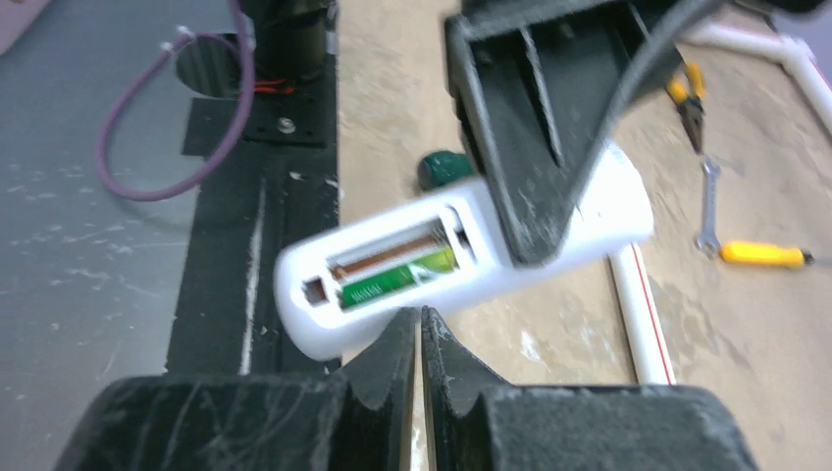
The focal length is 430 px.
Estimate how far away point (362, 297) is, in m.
0.154
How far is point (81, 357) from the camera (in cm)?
25.8
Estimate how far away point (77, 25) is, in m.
0.389
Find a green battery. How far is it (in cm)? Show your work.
Location: (435, 264)
Opposite edges: (341, 301), (454, 256)
Size in the image = sqrt((454 - 341)^2 + (301 - 256)^2) = 122 px
Physical size: about 4.4 cm
Distance from the camera = focal length * physical size / size in the image = 430 * 4.4 / 122 = 15.5 cm
